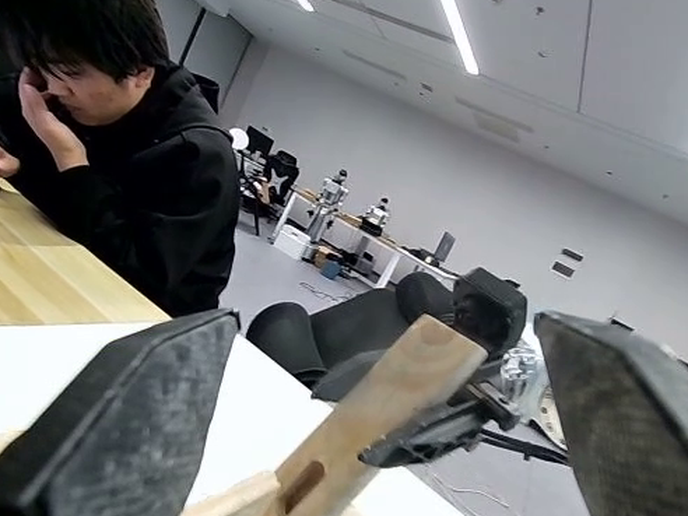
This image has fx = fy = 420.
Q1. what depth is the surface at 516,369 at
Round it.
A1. 11 in

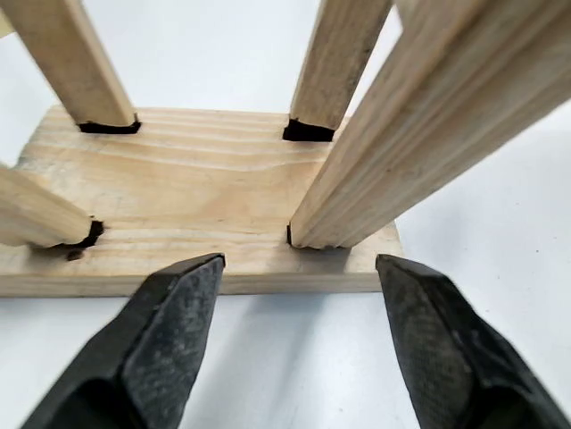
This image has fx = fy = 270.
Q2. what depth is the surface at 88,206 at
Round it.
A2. 6 in

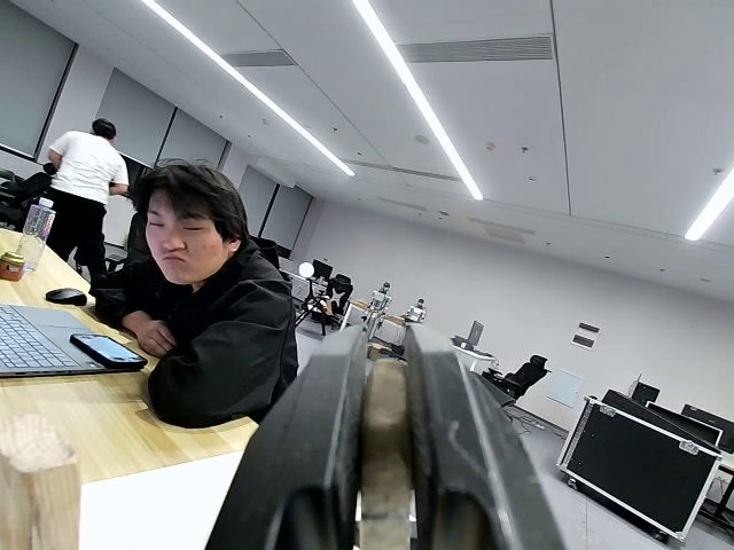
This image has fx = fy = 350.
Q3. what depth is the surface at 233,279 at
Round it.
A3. 31 in

